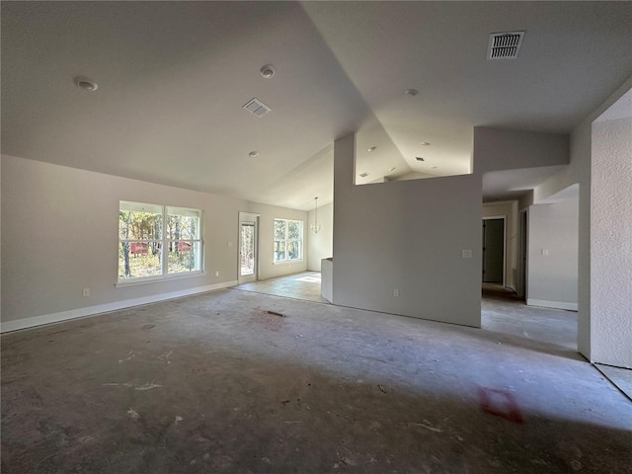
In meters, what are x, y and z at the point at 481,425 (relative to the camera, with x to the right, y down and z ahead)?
(1.20, 1.37, 1.92)

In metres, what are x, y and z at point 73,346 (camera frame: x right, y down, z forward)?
(-2.94, 1.32, 3.21)

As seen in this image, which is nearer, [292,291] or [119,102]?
[119,102]

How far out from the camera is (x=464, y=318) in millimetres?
4180

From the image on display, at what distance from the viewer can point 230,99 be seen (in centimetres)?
351

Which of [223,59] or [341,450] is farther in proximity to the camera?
[223,59]

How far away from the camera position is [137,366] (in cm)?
271

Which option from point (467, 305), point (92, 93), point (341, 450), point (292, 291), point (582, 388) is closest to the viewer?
point (341, 450)

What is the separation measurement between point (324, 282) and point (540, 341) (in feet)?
12.4

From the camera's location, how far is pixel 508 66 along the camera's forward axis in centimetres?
255

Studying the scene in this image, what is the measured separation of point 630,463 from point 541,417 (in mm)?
454

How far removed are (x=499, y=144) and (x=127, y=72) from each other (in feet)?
15.9

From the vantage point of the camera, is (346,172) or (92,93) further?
(346,172)

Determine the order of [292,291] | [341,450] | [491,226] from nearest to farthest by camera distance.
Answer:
1. [341,450]
2. [292,291]
3. [491,226]

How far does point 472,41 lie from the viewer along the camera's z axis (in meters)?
2.34

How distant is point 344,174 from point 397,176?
4.11 m

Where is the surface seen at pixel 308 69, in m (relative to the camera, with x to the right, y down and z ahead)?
(-0.09, -2.03, 3.21)

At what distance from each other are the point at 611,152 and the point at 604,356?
224cm

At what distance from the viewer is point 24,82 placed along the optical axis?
265 centimetres

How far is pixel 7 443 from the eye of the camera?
1695 mm

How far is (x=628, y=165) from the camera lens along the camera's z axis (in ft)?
9.23

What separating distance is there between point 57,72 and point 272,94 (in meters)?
2.19

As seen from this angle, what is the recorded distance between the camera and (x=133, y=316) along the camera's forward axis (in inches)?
173
